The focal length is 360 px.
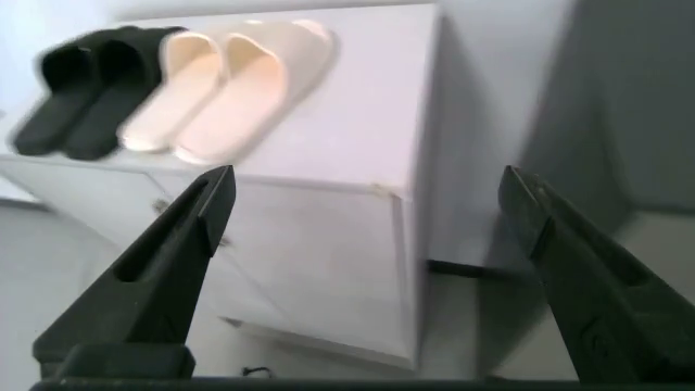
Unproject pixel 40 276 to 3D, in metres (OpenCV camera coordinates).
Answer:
(-1.059, 0.293, 1.220)

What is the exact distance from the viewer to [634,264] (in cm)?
7.8

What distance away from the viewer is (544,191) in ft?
0.342

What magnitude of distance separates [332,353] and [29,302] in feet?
3.467

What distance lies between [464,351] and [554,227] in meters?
1.024

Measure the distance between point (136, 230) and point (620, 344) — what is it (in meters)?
0.773

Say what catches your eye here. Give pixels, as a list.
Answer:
- cream slippers (229, 80)

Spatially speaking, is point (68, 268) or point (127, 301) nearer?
point (127, 301)

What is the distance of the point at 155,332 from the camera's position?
0.235 feet

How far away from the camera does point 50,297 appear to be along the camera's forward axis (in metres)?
1.187

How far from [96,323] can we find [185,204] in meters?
0.042

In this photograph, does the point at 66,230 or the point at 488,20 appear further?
the point at 66,230

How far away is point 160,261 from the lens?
0.265 feet

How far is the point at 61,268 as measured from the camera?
1221mm

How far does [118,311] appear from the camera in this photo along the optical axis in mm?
66

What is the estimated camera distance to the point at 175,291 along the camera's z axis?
0.266 ft

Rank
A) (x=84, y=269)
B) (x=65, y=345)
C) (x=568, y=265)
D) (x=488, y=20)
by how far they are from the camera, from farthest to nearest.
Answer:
(x=84, y=269)
(x=488, y=20)
(x=568, y=265)
(x=65, y=345)

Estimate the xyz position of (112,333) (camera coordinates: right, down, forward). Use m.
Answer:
(-0.041, 0.025, 0.062)
